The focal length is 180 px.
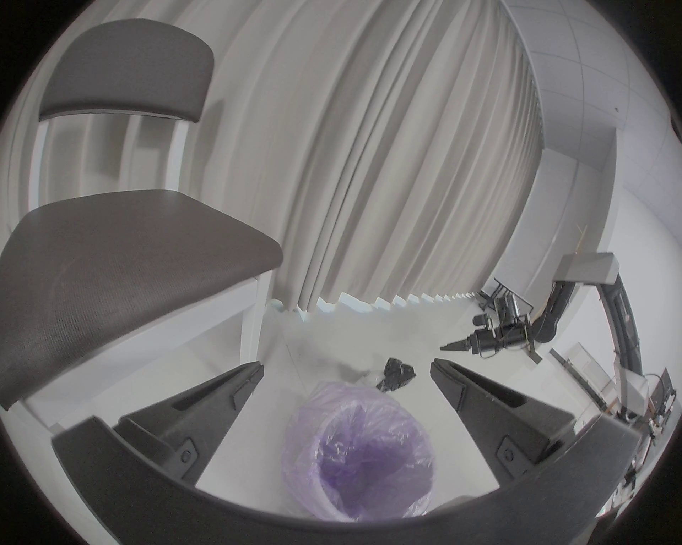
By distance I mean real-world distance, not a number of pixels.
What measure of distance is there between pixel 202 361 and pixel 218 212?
44.5 cm

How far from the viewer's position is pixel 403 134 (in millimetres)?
594

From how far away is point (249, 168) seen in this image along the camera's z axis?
1.484 feet

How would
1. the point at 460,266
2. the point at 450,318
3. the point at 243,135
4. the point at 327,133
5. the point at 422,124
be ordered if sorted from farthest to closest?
the point at 460,266 → the point at 450,318 → the point at 422,124 → the point at 327,133 → the point at 243,135

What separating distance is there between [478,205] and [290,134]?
146.6cm

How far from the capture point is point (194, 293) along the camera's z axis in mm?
130

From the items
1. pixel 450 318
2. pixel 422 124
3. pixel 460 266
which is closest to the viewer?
pixel 422 124

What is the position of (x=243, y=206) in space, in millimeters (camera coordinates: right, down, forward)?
(-304, -212, 517)

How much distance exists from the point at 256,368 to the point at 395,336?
938 millimetres

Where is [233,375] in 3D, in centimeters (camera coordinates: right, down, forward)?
(-4.9, 4.7, 7.0)

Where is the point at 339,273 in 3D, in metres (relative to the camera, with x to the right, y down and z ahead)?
(-0.007, -0.004, 0.835)

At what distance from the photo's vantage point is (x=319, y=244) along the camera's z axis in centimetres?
66.1

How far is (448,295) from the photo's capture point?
1753 mm

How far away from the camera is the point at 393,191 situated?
2.482ft

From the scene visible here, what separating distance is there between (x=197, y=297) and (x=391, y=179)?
773mm

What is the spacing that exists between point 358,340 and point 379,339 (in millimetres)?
126

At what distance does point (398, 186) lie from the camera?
2.479ft

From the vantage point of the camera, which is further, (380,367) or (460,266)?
(460,266)

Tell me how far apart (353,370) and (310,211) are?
23.32 inches

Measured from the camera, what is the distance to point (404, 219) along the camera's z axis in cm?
83.9

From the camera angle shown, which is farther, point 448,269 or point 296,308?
point 448,269

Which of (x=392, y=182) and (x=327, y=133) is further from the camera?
(x=392, y=182)

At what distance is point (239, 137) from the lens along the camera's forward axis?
0.375 meters
